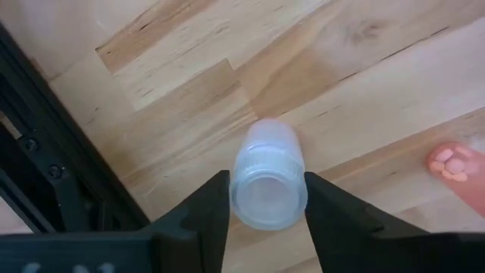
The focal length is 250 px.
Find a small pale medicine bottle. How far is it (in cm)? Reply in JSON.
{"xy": [268, 177], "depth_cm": 9.6}
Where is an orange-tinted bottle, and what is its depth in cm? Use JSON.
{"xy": [455, 162], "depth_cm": 14.1}
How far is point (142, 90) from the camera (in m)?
0.151
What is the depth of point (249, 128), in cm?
14.7
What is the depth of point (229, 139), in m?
0.155
